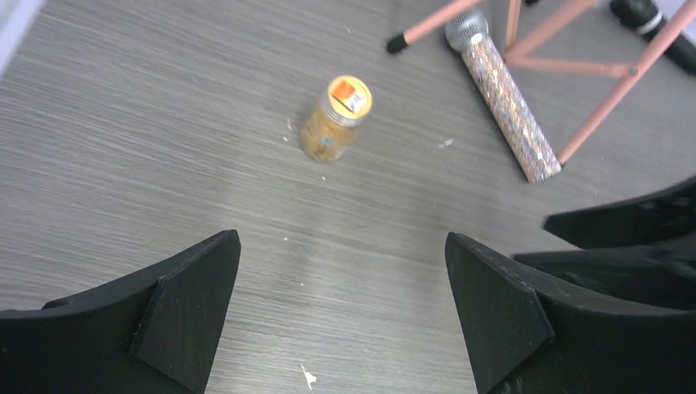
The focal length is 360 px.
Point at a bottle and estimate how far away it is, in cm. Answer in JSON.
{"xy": [344, 103], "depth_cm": 28.2}
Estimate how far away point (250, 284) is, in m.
0.320
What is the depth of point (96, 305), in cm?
7.1
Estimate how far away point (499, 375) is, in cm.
10.0
